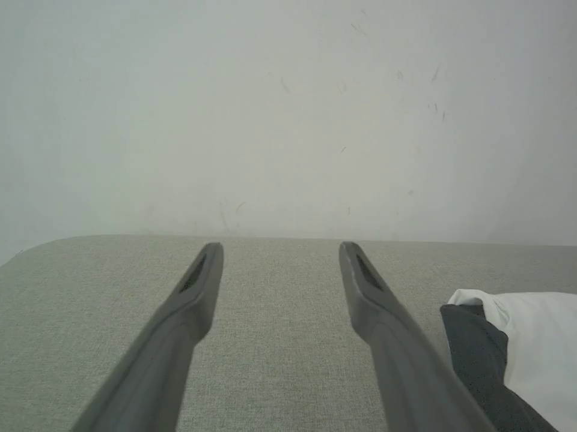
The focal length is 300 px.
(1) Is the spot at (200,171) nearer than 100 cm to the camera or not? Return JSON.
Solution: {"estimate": true}
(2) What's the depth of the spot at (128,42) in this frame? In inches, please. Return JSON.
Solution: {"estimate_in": 17.9}
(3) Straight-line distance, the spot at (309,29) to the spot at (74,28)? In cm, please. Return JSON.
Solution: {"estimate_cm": 36.8}
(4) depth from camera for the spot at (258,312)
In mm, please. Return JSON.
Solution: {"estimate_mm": 304}
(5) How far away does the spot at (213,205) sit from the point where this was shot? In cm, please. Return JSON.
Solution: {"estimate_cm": 59.5}
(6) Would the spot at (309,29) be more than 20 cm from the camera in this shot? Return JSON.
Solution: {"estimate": true}
